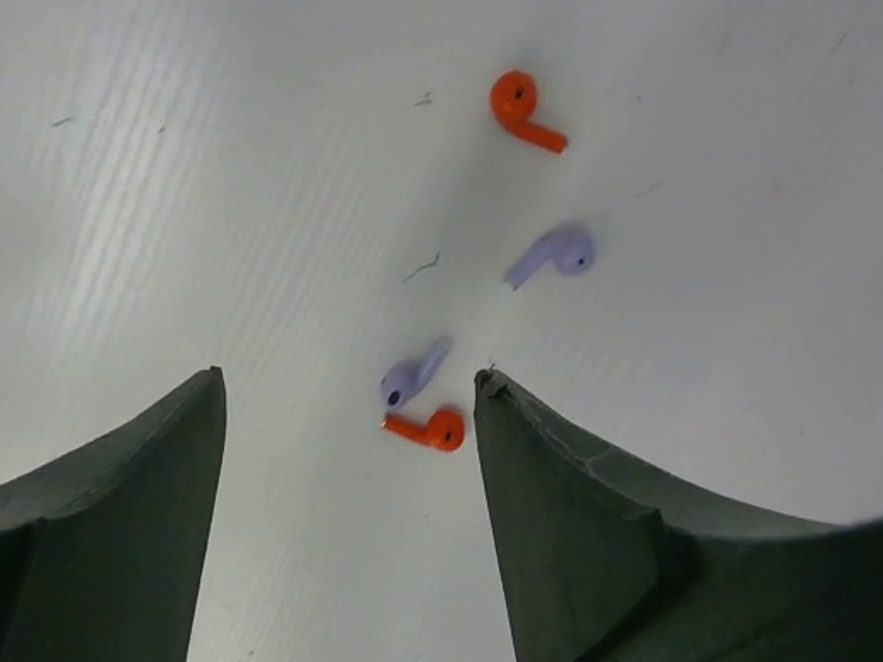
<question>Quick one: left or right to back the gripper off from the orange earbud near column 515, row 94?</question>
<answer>Left.</answer>
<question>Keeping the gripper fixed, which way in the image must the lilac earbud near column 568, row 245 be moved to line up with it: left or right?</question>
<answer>Left.</answer>
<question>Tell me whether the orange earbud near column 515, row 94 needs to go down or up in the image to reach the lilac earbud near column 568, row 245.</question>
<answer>Down.</answer>
